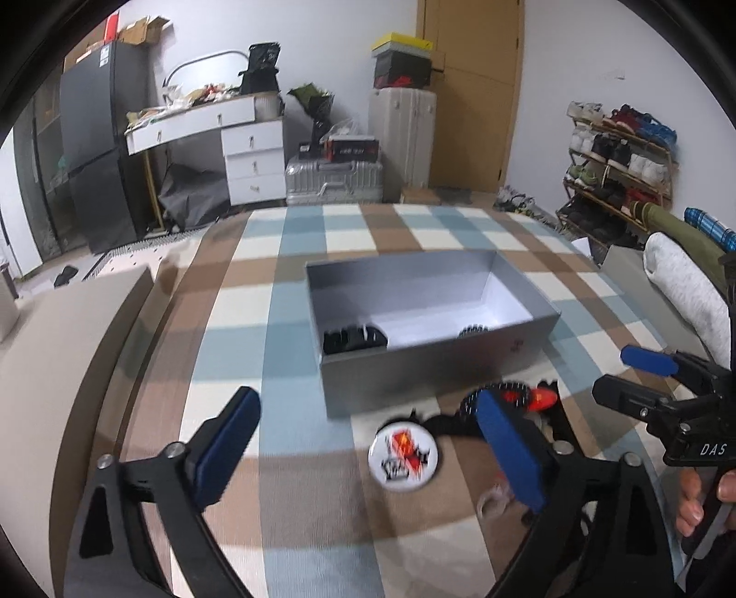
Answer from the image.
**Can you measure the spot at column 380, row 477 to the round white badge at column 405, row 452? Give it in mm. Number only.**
21

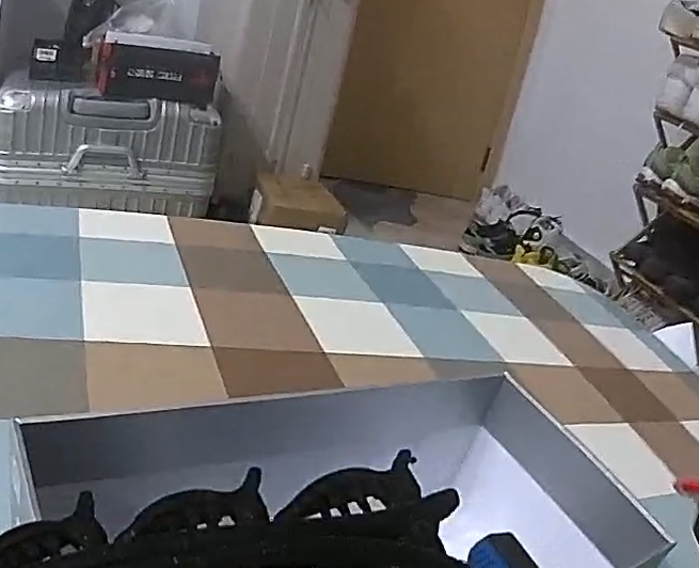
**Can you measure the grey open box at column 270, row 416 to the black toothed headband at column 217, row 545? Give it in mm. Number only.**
92

